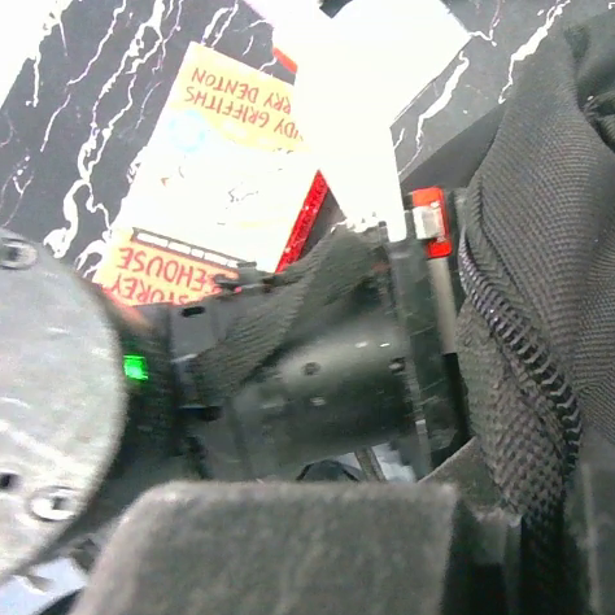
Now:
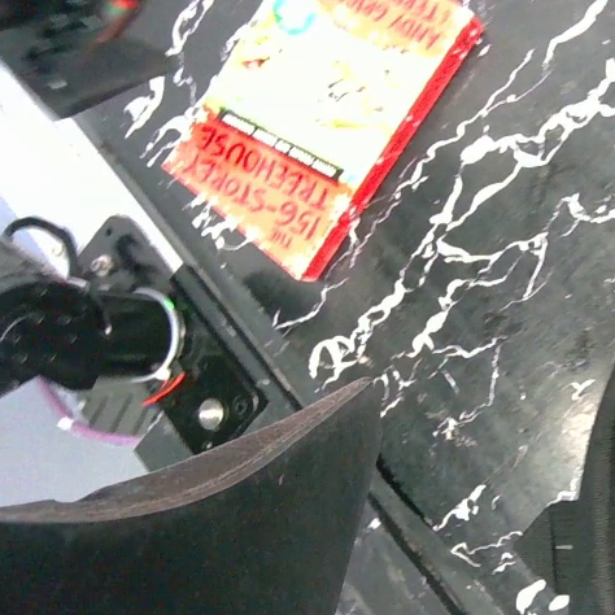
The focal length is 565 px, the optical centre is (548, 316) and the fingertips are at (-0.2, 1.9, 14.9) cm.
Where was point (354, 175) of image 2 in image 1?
[267, 266]
